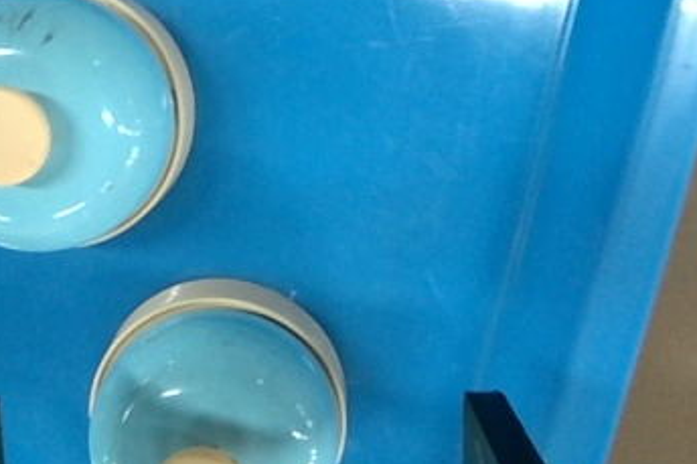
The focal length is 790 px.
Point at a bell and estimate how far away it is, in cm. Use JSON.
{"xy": [215, 444], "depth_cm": 16.4}
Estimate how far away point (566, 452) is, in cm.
17.2
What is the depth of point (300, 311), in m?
0.20
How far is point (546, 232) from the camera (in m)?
0.18
